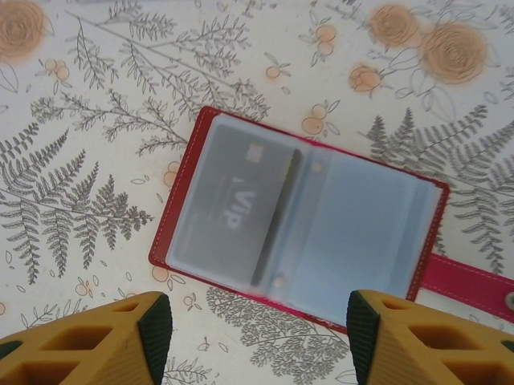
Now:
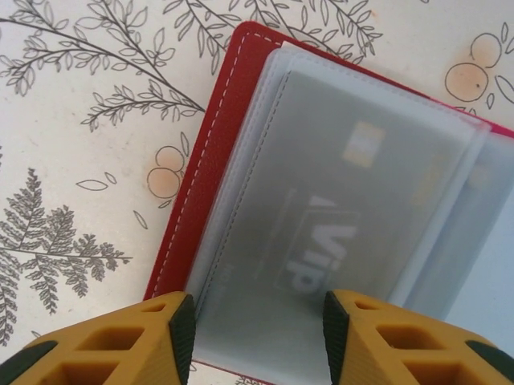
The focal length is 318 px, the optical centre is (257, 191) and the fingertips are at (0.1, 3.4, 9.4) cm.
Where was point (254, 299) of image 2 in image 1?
[211, 230]
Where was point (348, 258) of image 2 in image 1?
[253, 207]
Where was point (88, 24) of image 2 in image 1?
[142, 111]
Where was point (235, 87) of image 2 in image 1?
[200, 133]
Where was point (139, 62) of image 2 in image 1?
[162, 125]
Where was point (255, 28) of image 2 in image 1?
[209, 108]
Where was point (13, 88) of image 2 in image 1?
[107, 139]
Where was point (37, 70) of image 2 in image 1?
[118, 131]
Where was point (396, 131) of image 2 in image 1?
[268, 147]
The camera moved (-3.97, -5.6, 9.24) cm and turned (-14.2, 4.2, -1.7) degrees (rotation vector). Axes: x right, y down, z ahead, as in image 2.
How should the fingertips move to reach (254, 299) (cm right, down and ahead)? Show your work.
Match in image 1: (211, 230)
Lens distortion: small
Without the rotation = (211, 230) rotated by (14.2, -4.2, 1.7) degrees = (187, 149)
Shift in y = 149 - 299 = -150 px
Pixels from centre = 149 - 191 = -42 px
Depth = (focal length * move down - pixels from centre * move ahead) / shift = (318 * (-5.6) - (-42) * 9.24) / (-150) = (-1780.8 - (-388.08)) / (-150) = -1392.72 / (-150) = 9.3 cm
Right of the camera = (x - centre x) * depth / focal length = (254 - 257) * 9.3 / 318 = -0.1 cm
Down from the camera = (y - centre y) * depth / focal length = (299 - 191) * 9.3 / 318 = 3.2 cm
From the fingertips = (right, down, depth) - fingertips = (-0.1, 3.2, 9.3) - (0.1, 3.4, 9.4) = (-0.2, -0.2, -0.1) cm
Is that point where the fingertips would close? yes
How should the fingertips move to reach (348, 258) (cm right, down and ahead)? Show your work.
Match in image 1: (253, 207)
Lens distortion: small
Without the rotation = (253, 207) rotated by (14.2, -4.2, 1.7) degrees = (230, 127)
Shift in y = 127 - 258 = -131 px
Pixels from centre = 127 - 191 = -64 px
Depth = (focal length * move down - pixels from centre * move ahead) / shift = (318 * (-5.6) - (-64) * 9.24) / (-131) = (-1780.8 - (-591.36)) / (-131) = -1189.44 / (-131) = 9.1 cm
Right of the camera = (x - centre x) * depth / focal length = (348 - 257) * 9.1 / 318 = 2.6 cm
Down from the camera = (y - centre y) * depth / focal length = (258 - 191) * 9.1 / 318 = 1.9 cm
From the fingertips = (right, down, depth) - fingertips = (2.6, 1.9, 9.1) - (0.1, 3.4, 9.4) = (2.5, -1.5, -0.3) cm
Is that point where the fingertips would close? maybe
